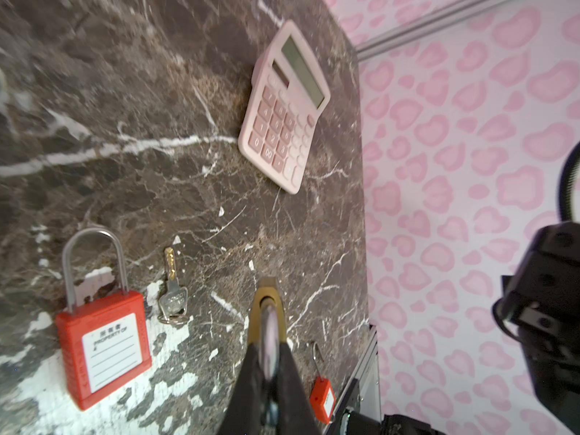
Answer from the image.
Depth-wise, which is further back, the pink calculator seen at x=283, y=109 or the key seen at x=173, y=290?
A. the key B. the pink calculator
B. the pink calculator
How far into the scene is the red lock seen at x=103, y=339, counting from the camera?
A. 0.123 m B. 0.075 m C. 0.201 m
A. 0.123 m
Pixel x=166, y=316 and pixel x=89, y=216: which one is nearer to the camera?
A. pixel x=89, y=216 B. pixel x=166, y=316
A. pixel x=89, y=216
